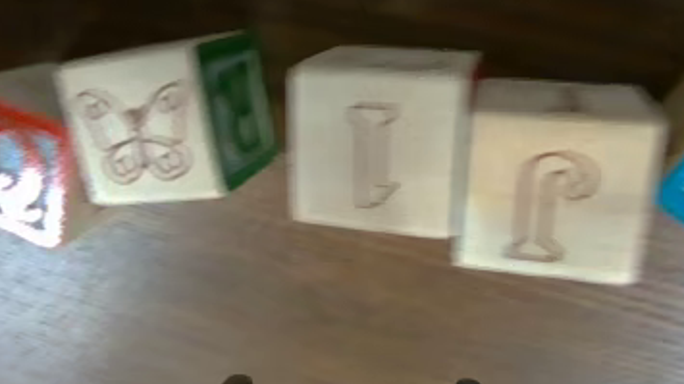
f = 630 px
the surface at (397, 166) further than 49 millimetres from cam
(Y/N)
Y.

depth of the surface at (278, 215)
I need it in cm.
Around 15.5 centimetres.

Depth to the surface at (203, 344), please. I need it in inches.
Around 6.9 inches.

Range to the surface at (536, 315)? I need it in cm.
Around 14.6 centimetres.

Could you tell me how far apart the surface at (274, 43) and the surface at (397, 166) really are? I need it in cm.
Around 4.9 centimetres.

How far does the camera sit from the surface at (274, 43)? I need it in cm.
Around 14.1 centimetres.

